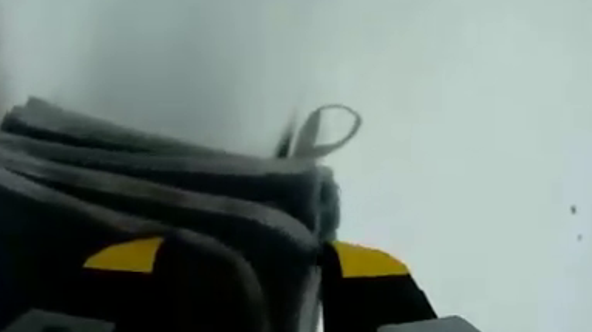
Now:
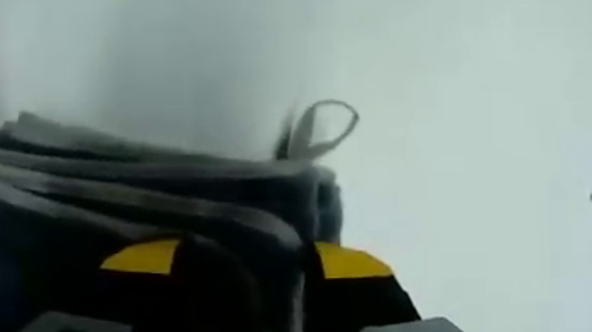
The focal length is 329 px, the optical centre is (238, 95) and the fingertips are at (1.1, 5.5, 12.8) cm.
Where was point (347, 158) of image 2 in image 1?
[347, 158]
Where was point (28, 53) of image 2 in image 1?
[35, 40]
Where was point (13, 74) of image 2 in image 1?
[16, 60]
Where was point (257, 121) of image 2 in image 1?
[258, 120]
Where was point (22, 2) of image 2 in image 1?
out of view
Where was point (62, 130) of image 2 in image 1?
[69, 117]
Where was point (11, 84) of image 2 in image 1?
[14, 69]
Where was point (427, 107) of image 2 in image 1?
[424, 115]
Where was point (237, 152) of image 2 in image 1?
[239, 148]
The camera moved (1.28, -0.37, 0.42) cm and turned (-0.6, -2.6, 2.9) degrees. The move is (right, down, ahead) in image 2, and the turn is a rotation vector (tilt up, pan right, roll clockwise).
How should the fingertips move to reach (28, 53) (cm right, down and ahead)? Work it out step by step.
Same point in image 1: (35, 40)
Lens distortion: too large to triangulate
Estimated depth ≈ 19.3 cm
Right of the camera ≈ -14.6 cm
Down from the camera ≈ -2.9 cm
Offset = (right, down, depth) - fingertips = (-14.6, -2.9, 19.3) - (1.1, 5.5, 12.8) = (-15.7, -8.4, 6.5) cm
Is that point where the fingertips would close? no
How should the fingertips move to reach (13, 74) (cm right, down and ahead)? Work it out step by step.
Same point in image 1: (16, 60)
Lens distortion: too large to triangulate
Estimated depth ≈ 18.9 cm
Right of the camera ≈ -15.7 cm
Down from the camera ≈ -1.4 cm
Offset = (right, down, depth) - fingertips = (-15.7, -1.4, 18.9) - (1.1, 5.5, 12.8) = (-16.8, -6.9, 6.1) cm
Is that point where the fingertips would close? no
